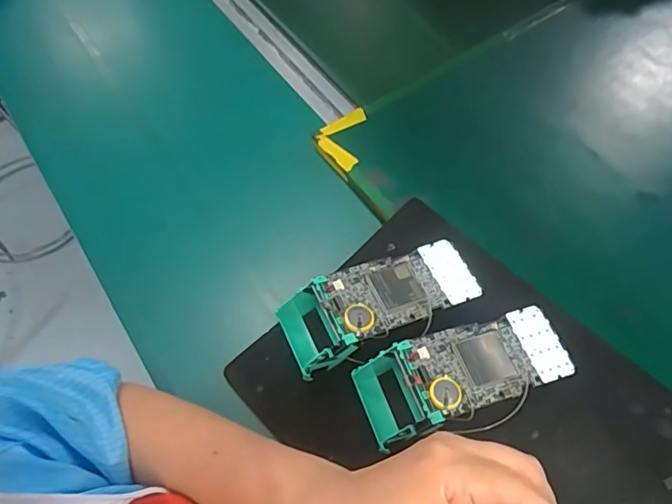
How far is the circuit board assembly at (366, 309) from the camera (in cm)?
45.8
